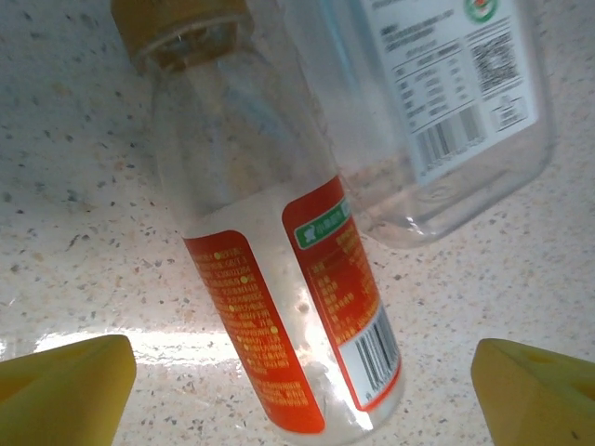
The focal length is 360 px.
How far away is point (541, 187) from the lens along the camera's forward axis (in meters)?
0.22

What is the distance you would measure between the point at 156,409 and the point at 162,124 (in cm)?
12.4

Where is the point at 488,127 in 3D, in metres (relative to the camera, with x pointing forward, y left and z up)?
(0.131, -0.070, 0.034)

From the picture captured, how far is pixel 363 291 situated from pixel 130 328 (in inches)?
3.81

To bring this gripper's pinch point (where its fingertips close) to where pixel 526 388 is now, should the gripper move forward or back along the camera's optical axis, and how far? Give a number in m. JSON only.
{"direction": "back", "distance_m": 0.021}

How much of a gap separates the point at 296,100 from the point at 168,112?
0.04 metres

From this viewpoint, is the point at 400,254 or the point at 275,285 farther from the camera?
the point at 400,254

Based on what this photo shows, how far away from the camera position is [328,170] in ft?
0.37

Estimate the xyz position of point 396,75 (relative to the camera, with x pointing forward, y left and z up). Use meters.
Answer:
(0.113, -0.031, 0.046)

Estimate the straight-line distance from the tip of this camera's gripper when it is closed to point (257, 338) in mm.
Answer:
23

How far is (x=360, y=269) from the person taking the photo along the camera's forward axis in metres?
0.12

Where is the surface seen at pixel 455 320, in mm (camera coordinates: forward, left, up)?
(214, -94, -58)

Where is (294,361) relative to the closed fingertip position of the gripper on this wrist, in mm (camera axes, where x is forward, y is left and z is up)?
(18, 2, -9)

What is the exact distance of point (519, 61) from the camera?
0.13 metres

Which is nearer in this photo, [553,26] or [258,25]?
[258,25]

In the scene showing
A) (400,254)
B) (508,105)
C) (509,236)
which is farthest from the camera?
(509,236)

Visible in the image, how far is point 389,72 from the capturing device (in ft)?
0.36

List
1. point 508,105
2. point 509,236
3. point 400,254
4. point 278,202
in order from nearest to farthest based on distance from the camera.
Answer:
point 278,202, point 508,105, point 400,254, point 509,236

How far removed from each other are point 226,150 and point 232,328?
5.7 cm

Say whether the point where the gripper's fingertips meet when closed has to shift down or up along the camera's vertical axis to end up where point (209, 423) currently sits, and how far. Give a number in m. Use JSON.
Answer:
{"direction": "down", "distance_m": 0.060}

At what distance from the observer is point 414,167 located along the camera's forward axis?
121 mm

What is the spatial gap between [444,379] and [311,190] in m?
0.18

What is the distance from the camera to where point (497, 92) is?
129 mm

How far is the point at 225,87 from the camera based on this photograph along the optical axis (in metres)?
0.11

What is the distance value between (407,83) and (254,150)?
54 mm

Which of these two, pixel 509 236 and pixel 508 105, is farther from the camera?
pixel 509 236

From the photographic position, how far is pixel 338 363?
0.11m
